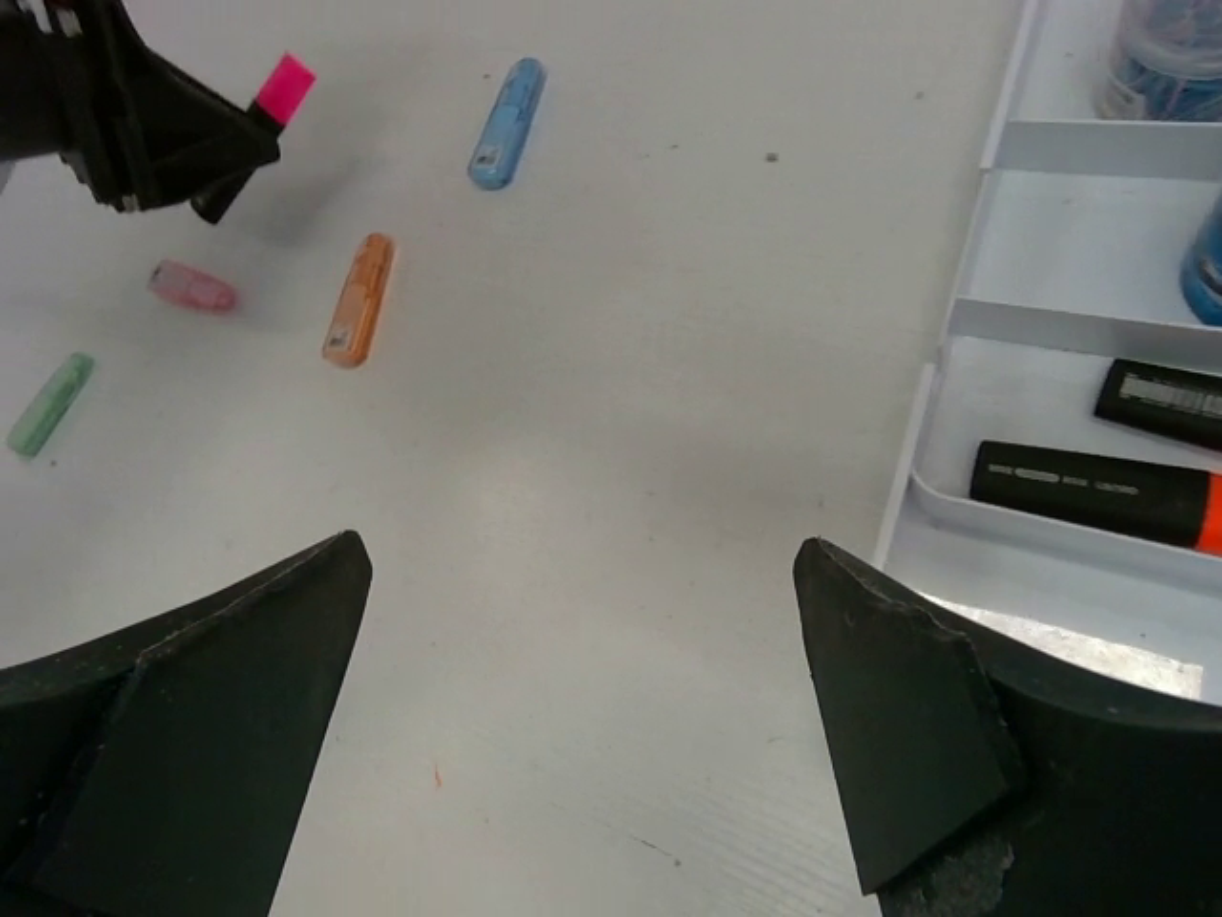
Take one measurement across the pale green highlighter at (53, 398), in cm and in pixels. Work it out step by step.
Actual size ≈ 8.6 cm
Opposite edges: (16, 454), (83, 353)
Size in the image = √((83 − 16)² + (454 − 353)²) = 121 px
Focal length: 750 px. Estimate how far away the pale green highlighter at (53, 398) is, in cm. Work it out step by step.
Depth = focal length × actual size ÷ size in the image = 750 × 8.6 ÷ 121 = 53.3 cm
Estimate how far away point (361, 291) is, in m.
0.444
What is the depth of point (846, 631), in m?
0.120
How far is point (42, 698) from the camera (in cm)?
6.9
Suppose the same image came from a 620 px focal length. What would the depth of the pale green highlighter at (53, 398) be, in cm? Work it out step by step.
Depth = focal length × actual size ÷ size in the image = 620 × 8.6 ÷ 121 = 44.1 cm
